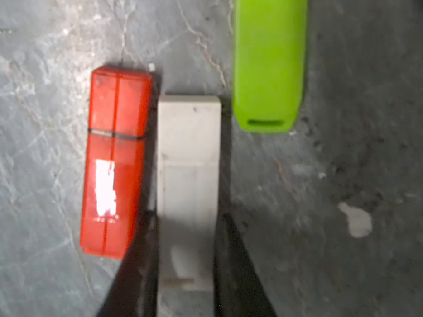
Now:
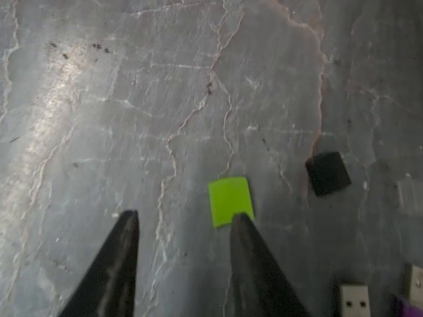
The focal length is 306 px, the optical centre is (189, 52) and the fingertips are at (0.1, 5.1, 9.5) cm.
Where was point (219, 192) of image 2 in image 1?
out of view
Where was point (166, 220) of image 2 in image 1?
out of view
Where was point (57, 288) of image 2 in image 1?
[6, 57]
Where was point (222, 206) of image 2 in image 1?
out of view
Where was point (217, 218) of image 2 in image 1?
out of view
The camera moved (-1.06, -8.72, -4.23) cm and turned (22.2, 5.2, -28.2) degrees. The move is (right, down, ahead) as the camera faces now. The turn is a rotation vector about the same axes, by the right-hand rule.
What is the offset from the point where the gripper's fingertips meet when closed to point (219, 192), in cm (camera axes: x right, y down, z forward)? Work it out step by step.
Same point in image 1: out of view, so can't triangulate
Depth by eye ≈ 13.5 cm
Right of the camera ≈ 1.4 cm
Down from the camera ≈ 5.8 cm
Offset = (right, down, depth) - fingertips = (1.4, 5.8, 13.5) - (0.1, 5.1, 9.5) = (1.3, 0.7, 4.0) cm
Would the fingertips close on that exact spot? no
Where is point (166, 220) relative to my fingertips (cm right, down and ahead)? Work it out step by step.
Same point in image 1: out of view, so can't triangulate
Depth by eye ≈ 13.7 cm
Right of the camera ≈ -1.0 cm
Down from the camera ≈ 7.0 cm
Offset = (right, down, depth) - fingertips = (-1.0, 7.0, 13.7) - (0.1, 5.1, 9.5) = (-1.1, 1.9, 4.2) cm
Would the fingertips close on that exact spot? no
